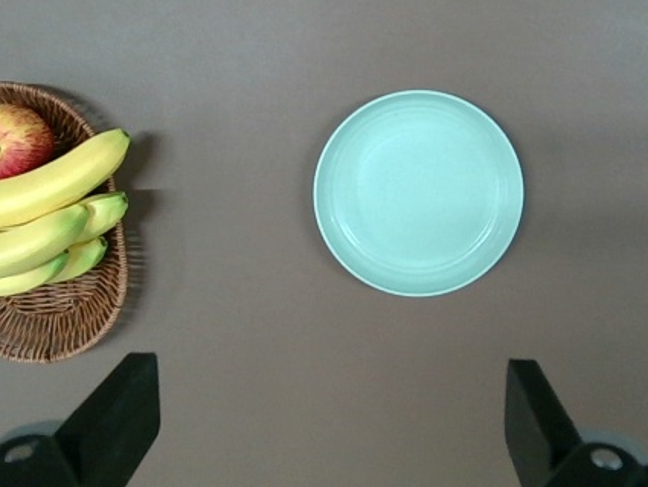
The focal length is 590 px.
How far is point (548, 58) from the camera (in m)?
0.565
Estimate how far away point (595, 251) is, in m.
0.590
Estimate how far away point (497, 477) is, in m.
0.626
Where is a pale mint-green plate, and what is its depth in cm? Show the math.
Pixel: (418, 176)
Opposite edges: (314, 193), (523, 193)
Apparent size = 523 − 314 = 209 px
Real size ≈ 19.8 cm
Distance = focal length × real size ÷ apparent size = 590 × 19.8 ÷ 209 = 55.9 cm
